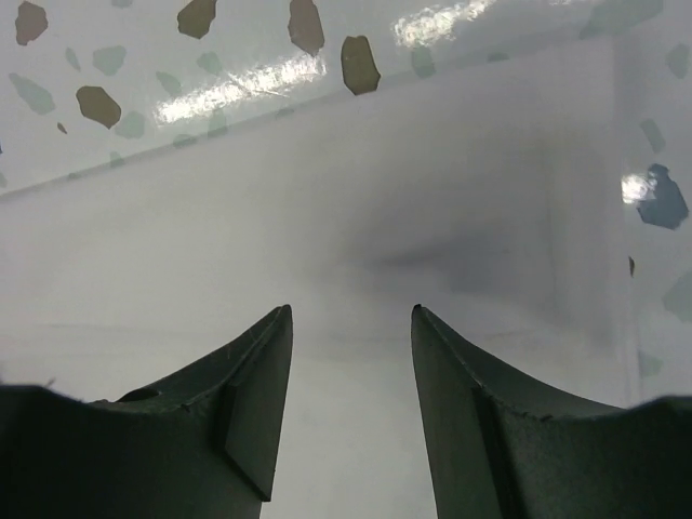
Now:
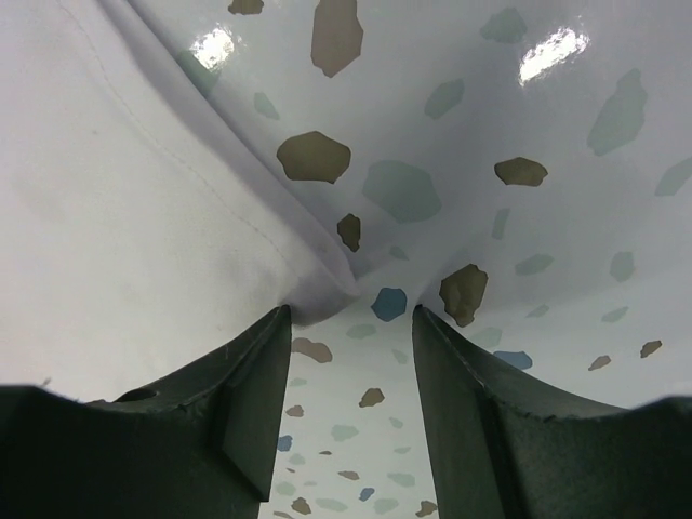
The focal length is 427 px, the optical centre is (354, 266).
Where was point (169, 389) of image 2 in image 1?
on the gripper
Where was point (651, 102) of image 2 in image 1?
out of view
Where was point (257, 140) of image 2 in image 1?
hidden
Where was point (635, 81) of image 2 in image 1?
out of view
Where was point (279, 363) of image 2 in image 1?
on the gripper
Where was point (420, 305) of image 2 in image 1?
on the gripper
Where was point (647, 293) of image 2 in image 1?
out of view
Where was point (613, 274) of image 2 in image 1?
out of view
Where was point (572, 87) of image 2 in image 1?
out of view
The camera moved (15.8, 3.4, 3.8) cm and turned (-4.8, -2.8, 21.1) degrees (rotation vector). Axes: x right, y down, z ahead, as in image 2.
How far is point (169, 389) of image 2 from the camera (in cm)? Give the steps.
In image 1: it moves with the camera, so can't triangulate
Depth ≈ 7.6 cm
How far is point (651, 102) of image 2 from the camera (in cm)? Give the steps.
In image 1: out of view, so can't triangulate
Depth ≈ 10.1 cm
